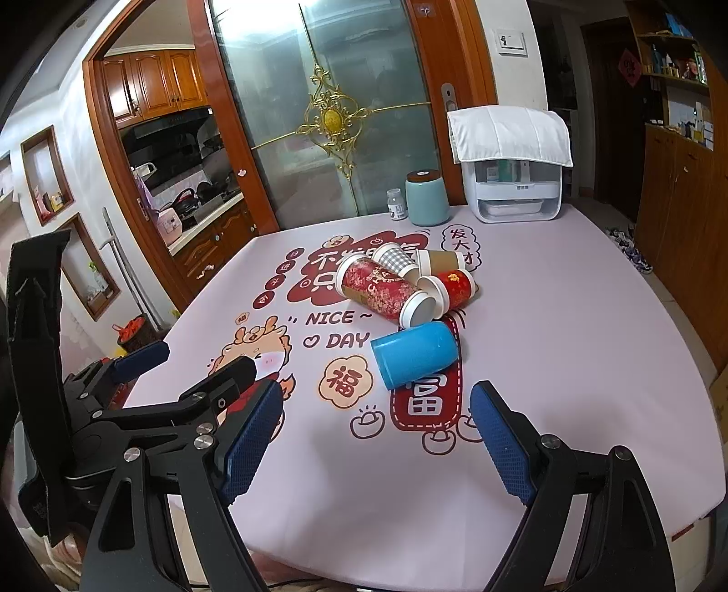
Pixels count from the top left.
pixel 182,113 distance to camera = 1.33 m.
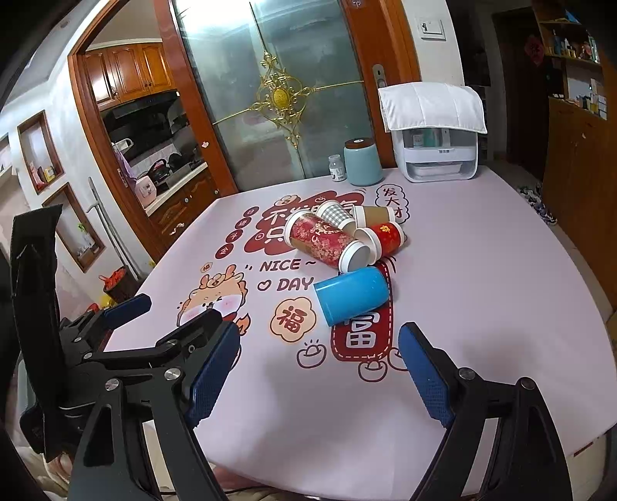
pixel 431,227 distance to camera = 0.48 m.
